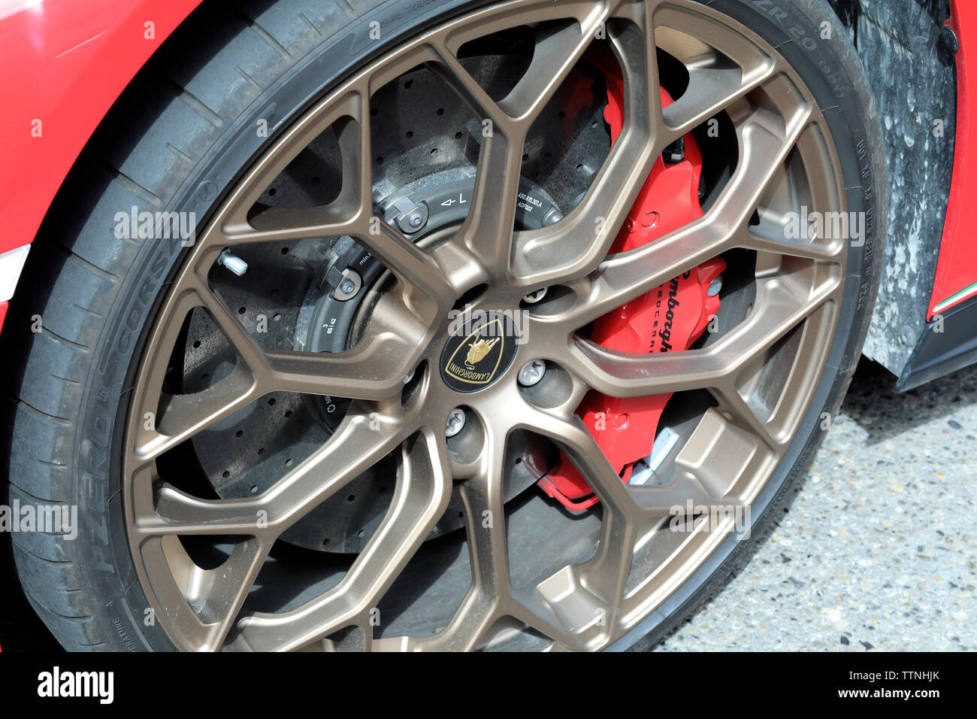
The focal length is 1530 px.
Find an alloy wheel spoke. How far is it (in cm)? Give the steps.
Position in the image: (277, 497)
Edge pixels: (137, 530), (412, 429)
Size in pixels = √((412 - 137)² + (530 - 429)²) = 293 px
Physical size ≈ 20.0 cm
Depth = focal length · physical size / size in pixels = 1530 · 20.0 / 293 = 104.4 cm
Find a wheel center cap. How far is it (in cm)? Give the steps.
Position in the image: (479, 351)
Edge pixels: (448, 386), (509, 317)
Size in pixels = √((509 - 448)² + (386 - 317)²) = 92 px
Physical size ≈ 6.4 cm
Depth = focal length · physical size / size in pixels = 1530 · 6.4 / 92 = 106.4 cm
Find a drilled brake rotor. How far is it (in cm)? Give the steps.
Position in the image: (319, 272)
Edge pixels: (228, 495), (521, 61)
Size in pixels = √((521 - 228)² + (495 - 61)²) = 524 px
Physical size ≈ 36.9 cm
Depth = focal length · physical size / size in pixels = 1530 · 36.9 / 524 = 107.7 cm
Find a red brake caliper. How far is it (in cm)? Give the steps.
Position in the image: (644, 315)
Edge pixels: (593, 503), (663, 88)
Size in pixels = √((663 - 593)² + (503 - 88)²) = 421 px
Physical size ≈ 33.3 cm
Depth = focal length · physical size / size in pixels = 1530 · 33.3 / 421 = 121.0 cm
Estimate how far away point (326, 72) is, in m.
0.911
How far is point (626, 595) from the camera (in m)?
1.222
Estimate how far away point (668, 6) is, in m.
1.009
